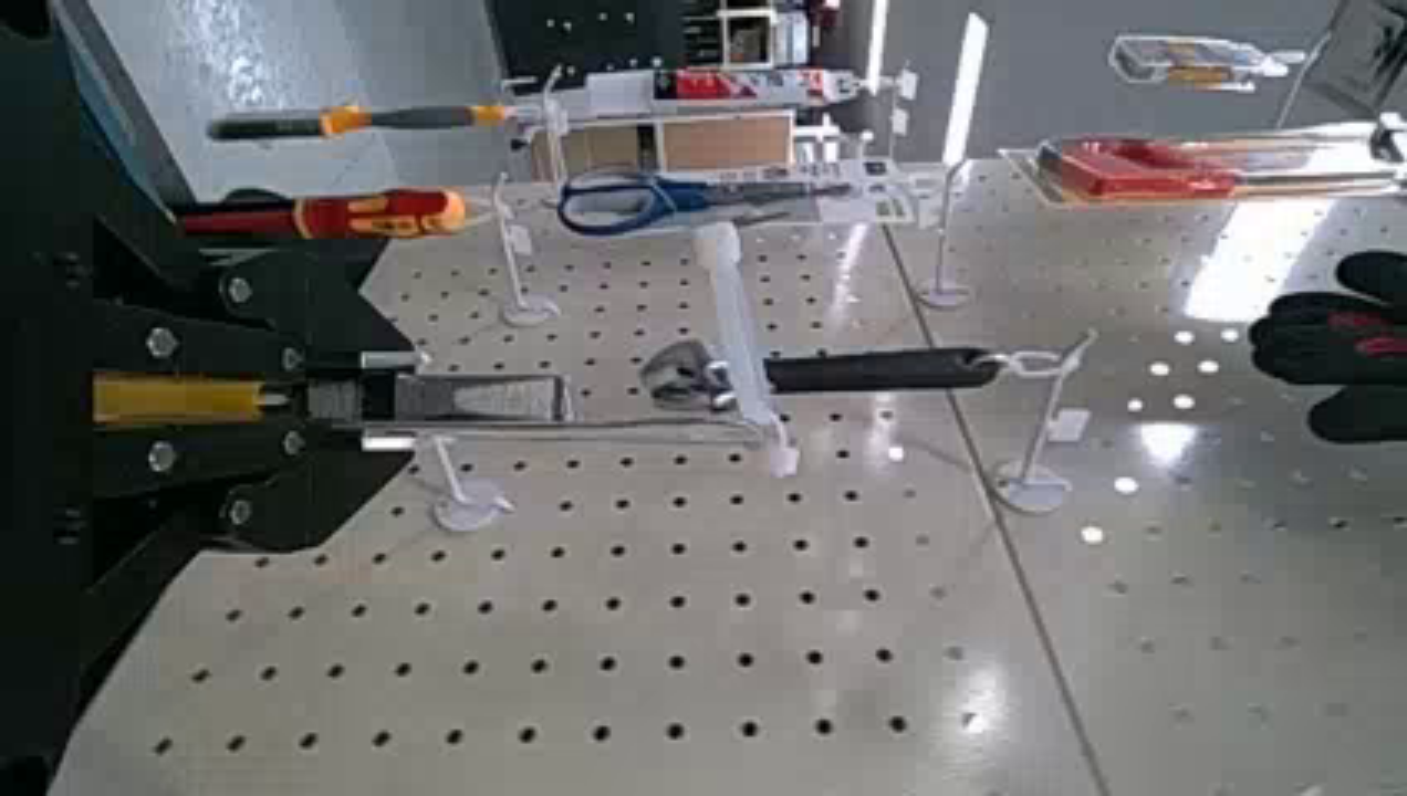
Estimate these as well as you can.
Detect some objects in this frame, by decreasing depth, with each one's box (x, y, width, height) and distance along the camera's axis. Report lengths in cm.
1. black orange screwdriver: [209, 106, 322, 33], 55.3 cm
2. clear plastic package: [1108, 36, 196, 57], 53.9 cm
3. white plastic hook: [491, 172, 70, 156], 49.2 cm
4. white plastic hook: [919, 159, 57, 153], 48.8 cm
5. blue handled scissors: [557, 169, 293, 66], 42.6 cm
6. red packaged tool: [1039, 139, 199, 60], 42.6 cm
7. white plastic hook: [431, 434, 83, 100], 36.3 cm
8. white plastic hook: [989, 328, 109, 186], 35.8 cm
9. black red glove: [1251, 252, 156, 192], 28.9 cm

